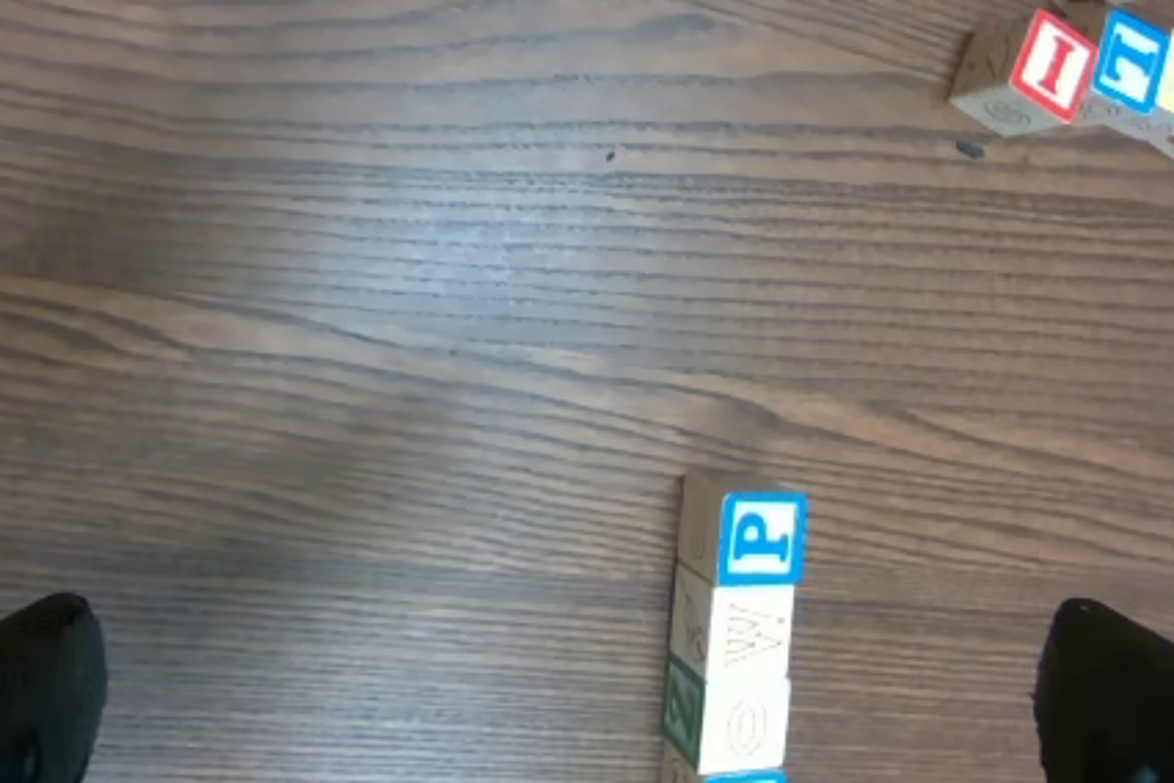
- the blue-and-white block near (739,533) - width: 4.0 centimetres
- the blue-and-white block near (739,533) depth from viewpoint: 27.9 centimetres
